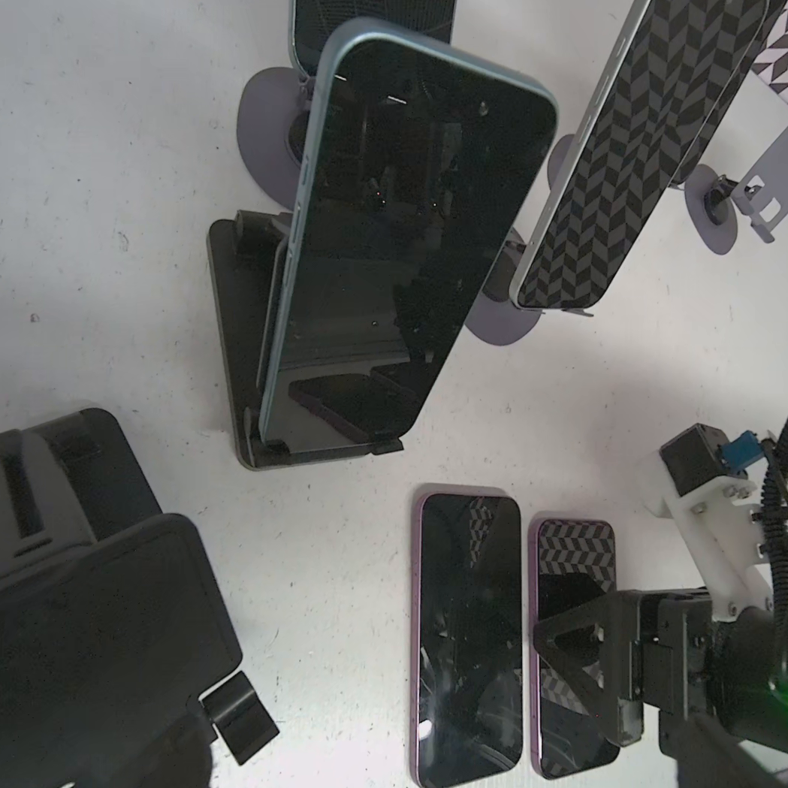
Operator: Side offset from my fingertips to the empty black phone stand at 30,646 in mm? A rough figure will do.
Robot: Left: 91 millimetres.
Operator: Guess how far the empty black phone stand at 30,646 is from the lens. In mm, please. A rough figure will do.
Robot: Around 114 millimetres.
